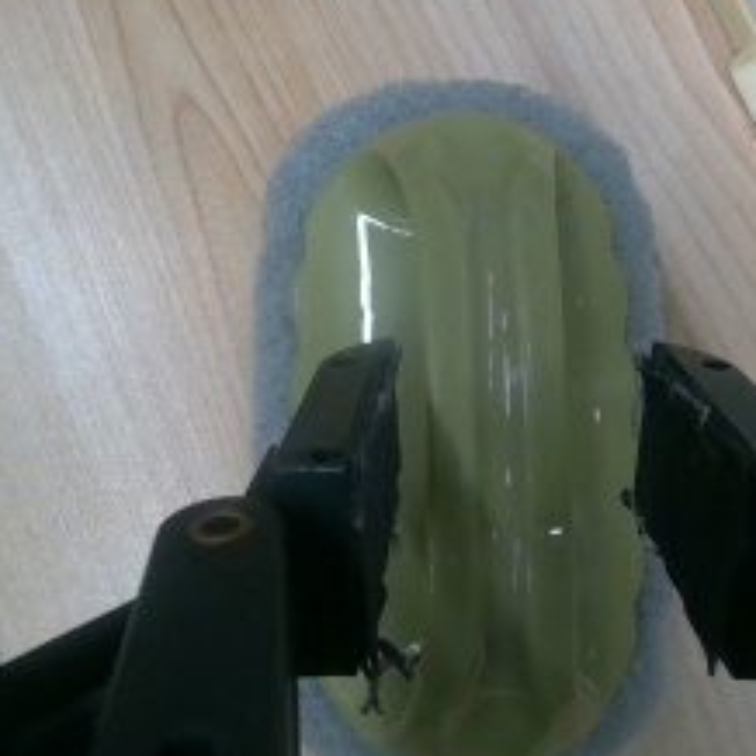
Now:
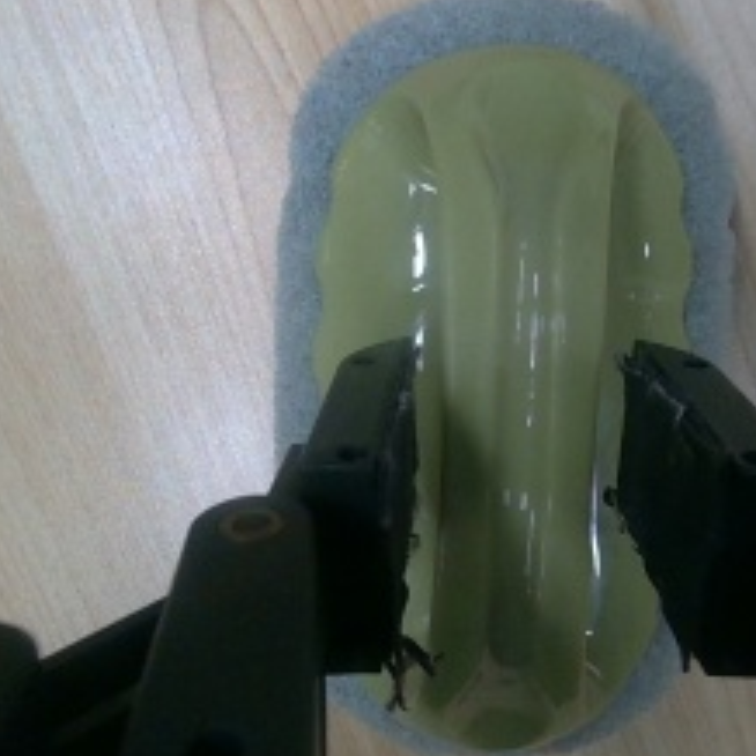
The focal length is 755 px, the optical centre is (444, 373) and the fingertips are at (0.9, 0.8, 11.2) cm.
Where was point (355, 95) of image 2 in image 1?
[321, 164]
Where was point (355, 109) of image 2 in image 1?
[322, 175]
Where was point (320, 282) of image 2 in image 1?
[295, 327]
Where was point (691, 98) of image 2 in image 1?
[609, 160]
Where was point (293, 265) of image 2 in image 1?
[268, 314]
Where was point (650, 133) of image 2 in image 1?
[579, 184]
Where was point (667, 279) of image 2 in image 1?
[607, 302]
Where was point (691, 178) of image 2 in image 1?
[618, 224]
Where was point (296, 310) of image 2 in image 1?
[271, 355]
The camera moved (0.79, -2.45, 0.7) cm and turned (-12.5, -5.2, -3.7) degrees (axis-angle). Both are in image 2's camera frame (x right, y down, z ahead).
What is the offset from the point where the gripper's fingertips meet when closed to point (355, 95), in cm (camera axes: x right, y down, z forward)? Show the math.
Same point in image 1: (321, 164)
Lens distortion: small
With the camera's turn undone = (321, 164) rotated by (12.5, 5.2, 3.7) degrees = (403, -31)
Disparity in y = -31 - 95 = -126 px
Pixels from centre = -31 - 373 = -404 px
Depth = (focal length * move down - pixels from centre * move ahead) / disparity = (755 * (-2.45) - (-404) * 0.7) / (-126) = (-1849.75 - (-282.8)) / (-126) = -1566.95 / (-126) = 12.4 cm
Right of the camera = (x - centre x) * depth / focal length = (355 - 444) * 12.4 / 755 = -1.5 cm
Down from the camera = (y - centre y) * depth / focal length = (95 - 373) * 12.4 / 755 = -4.6 cm
Offset = (right, down, depth) - fingertips = (-1.5, -4.6, 12.4) - (0.9, 0.8, 11.2) = (-2.4, -5.4, 1.2) cm
Between the fingers? no
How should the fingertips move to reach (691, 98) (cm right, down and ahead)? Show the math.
Same point in image 1: (609, 160)
Lens distortion: small
With the camera's turn undone = (609, 160) rotated by (12.5, 5.2, 3.7) degrees = (723, -26)
Disparity in y = -26 - 98 = -124 px
Pixels from centre = -26 - 373 = -399 px
Depth = (focal length * move down - pixels from centre * move ahead) / disparity = (755 * (-2.45) - (-399) * 0.7) / (-124) = (-1849.75 - (-279.3)) / (-124) = -1570.45 / (-124) = 12.7 cm
Right of the camera = (x - centre x) * depth / focal length = (691 - 444) * 12.7 / 755 = 4.2 cm
Down from the camera = (y - centre y) * depth / focal length = (98 - 373) * 12.7 / 755 = -4.6 cm
Offset = (right, down, depth) - fingertips = (4.2, -4.6, 12.7) - (0.9, 0.8, 11.2) = (3.3, -5.4, 1.5) cm
Between the fingers? no
